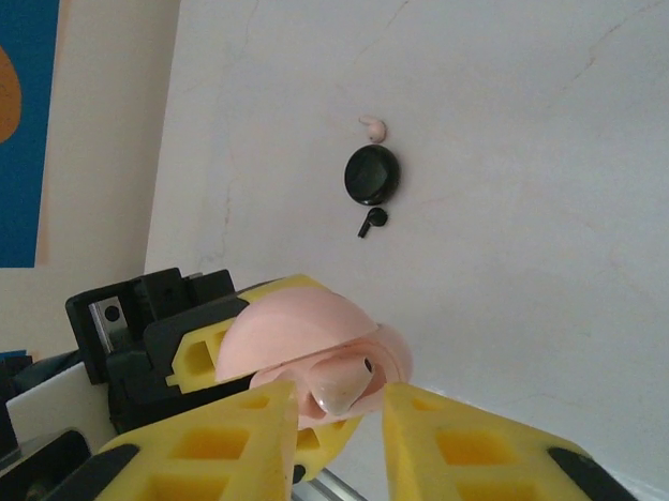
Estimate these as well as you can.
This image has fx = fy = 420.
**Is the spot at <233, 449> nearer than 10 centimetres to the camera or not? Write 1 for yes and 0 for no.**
1

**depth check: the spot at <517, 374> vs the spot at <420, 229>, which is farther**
Comparing the spot at <420, 229> and the spot at <517, 374>, the more distant object is the spot at <420, 229>.

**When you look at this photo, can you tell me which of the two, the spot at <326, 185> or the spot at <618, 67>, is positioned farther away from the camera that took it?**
Of the spot at <326, 185> and the spot at <618, 67>, the more remote from the camera is the spot at <326, 185>.

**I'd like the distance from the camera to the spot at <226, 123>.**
From the viewpoint of this photo, the spot at <226, 123> is 50 centimetres away.

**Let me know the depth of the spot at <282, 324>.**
The spot at <282, 324> appears at a camera distance of 10 centimetres.

